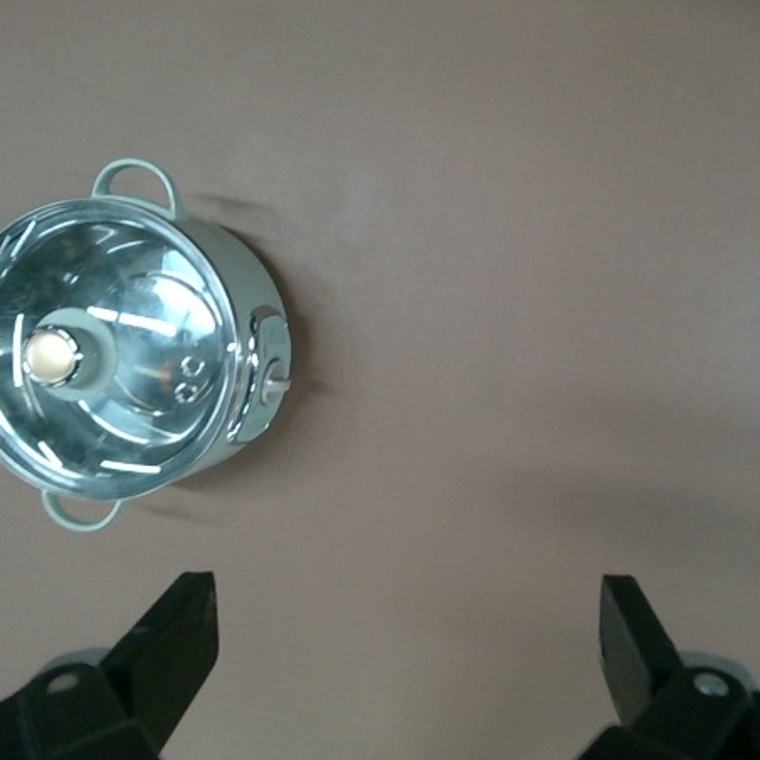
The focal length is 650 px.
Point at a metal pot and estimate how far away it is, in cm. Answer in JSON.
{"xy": [71, 340], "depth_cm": 46.3}
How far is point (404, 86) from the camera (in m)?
0.615
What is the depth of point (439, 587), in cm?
64.9
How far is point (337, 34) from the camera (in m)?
0.616
